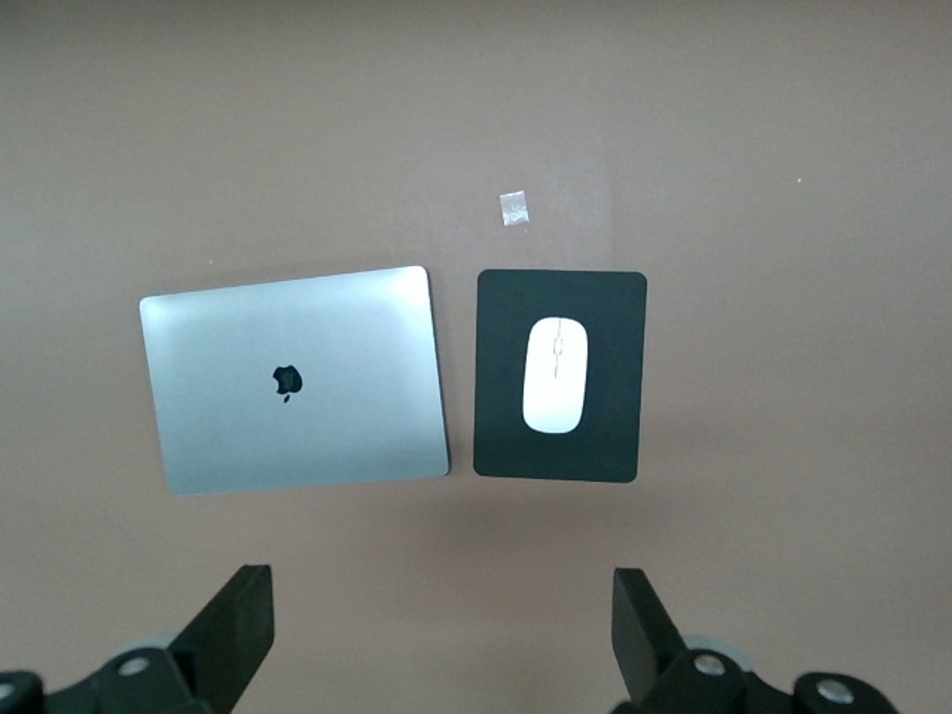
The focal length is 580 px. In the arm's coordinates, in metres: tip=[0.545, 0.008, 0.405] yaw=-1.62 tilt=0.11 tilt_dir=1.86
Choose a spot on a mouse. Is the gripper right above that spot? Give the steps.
Mouse: pixel (557, 375)
Going straight down, the gripper lands at: (514, 374)
Offset right in the image ≈ 0.041 m
Offset up in the image ≈ -0.001 m
Image right, in the arm's axes = (cos(yaw), sin(yaw)) = (cos(-1.62), sin(-1.62)) = (-0.049, -0.999)
Image up, in the arm's axes = (-sin(yaw), cos(yaw)) = (0.999, -0.049)
Move = offset right * image right + offset up * image up = 0.041 * (-0.049, -0.999) + (-0.001) * (0.999, -0.049) = (-0.003, -0.041) m
Target = tip + move = (0.545, 0.008) + (-0.003, -0.041) = (0.542, -0.033) m
Distance to move = sqrt((-0.003)^2 + (-0.041)^2) = 0.041 m
Lined up (within 0.02 m)? 0.041 >= 0.02, so no
